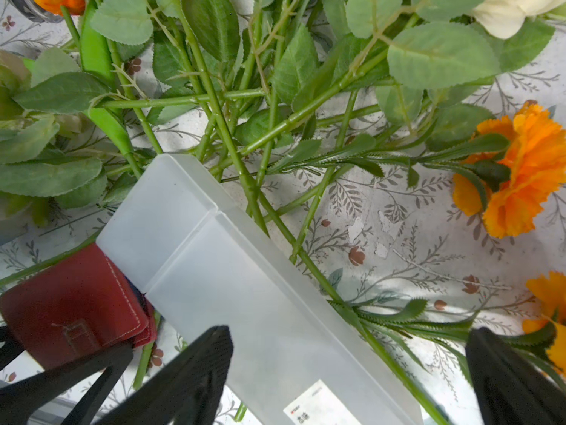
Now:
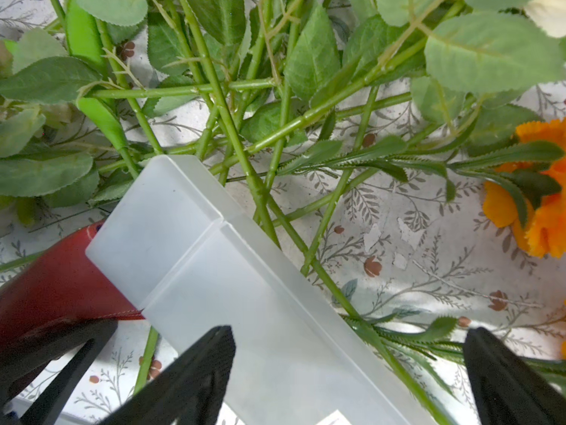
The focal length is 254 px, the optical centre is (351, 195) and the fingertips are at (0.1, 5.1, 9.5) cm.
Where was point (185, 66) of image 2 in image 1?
[186, 79]
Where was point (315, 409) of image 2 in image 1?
[301, 380]
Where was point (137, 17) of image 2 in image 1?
[144, 37]
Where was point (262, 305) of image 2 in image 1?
[253, 289]
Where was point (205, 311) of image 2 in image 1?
[202, 294]
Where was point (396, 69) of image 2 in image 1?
[366, 75]
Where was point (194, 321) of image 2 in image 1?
[192, 303]
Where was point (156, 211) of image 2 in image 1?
[158, 203]
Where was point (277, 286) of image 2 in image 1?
[267, 269]
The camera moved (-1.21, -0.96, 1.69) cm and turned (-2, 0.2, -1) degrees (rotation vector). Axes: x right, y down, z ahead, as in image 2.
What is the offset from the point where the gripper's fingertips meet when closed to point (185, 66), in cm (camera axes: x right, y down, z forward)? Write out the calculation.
Same point in image 1: (186, 79)
Lens distortion: small
Corrected for the turn = (186, 79) rotated by (2, -0.2, 1) degrees = (184, 65)
Parallax in x = 184 - 185 = -1 px, too small to triangulate
Depth by eye ≈ 18.4 cm
Right of the camera ≈ -12.0 cm
Down from the camera ≈ -8.7 cm
From the fingertips = (right, down, depth) - fingertips = (-12.0, -8.7, 18.4) - (0.1, 5.1, 9.5) = (-12.1, -13.8, 8.9) cm
Between the fingers? no
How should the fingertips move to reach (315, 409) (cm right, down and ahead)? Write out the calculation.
Same point in image 1: (301, 380)
Lens distortion: small
Corrected for the turn = (301, 380) rotated by (2, -0.2, 1) degrees = (298, 366)
Parallax in y = 366 - 409 = -43 px
Pixels from centre = 366 - 195 = 171 px
Depth = (focal length * move down - pixels from centre * move ahead) / parallax = (254 * (-0.96) - 171 * 1.69) / (-43) = (-243.84 - 288.99) / (-43) = -532.83 / (-43) = 12.4 cm
Right of the camera ≈ -1.7 cm
Down from the camera ≈ 9.8 cm
From the fingertips = (right, down, depth) - fingertips = (-1.7, 9.8, 12.4) - (0.1, 5.1, 9.5) = (-1.8, 4.7, 2.9) cm
Between the fingers? no
